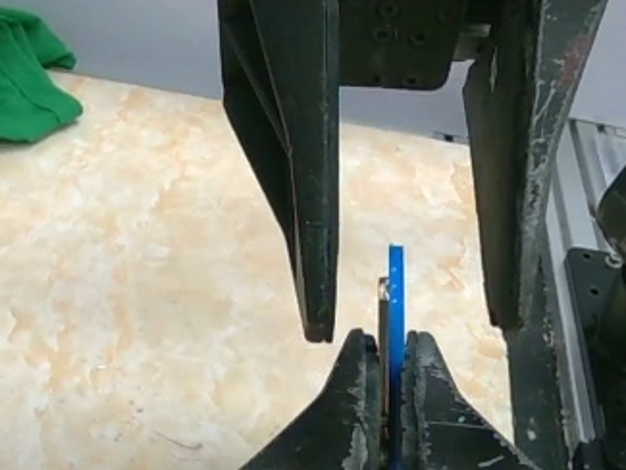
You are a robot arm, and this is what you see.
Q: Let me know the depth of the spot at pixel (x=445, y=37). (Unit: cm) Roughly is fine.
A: 19 centimetres
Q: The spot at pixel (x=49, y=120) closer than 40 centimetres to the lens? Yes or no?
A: No
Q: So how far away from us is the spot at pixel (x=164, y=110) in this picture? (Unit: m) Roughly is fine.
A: 0.66 metres
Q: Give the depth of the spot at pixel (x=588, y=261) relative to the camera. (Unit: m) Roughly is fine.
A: 0.55 metres
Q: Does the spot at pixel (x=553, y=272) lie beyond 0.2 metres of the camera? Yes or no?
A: Yes
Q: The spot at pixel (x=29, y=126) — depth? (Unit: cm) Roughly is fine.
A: 60 centimetres
